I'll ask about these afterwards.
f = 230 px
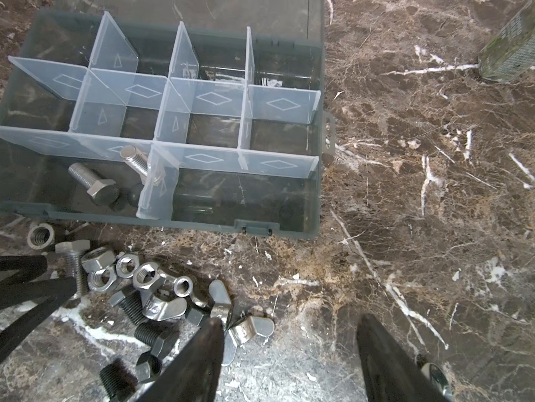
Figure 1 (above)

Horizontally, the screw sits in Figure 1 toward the left.
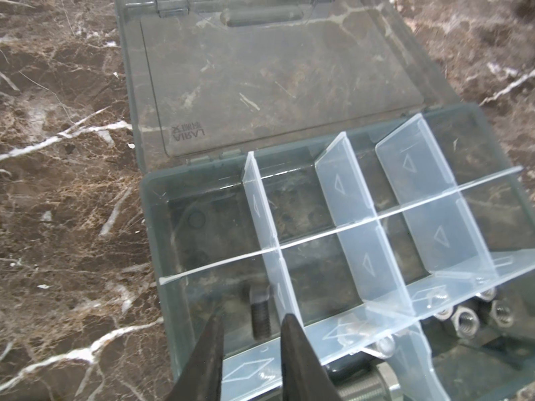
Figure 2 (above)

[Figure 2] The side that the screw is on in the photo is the right.
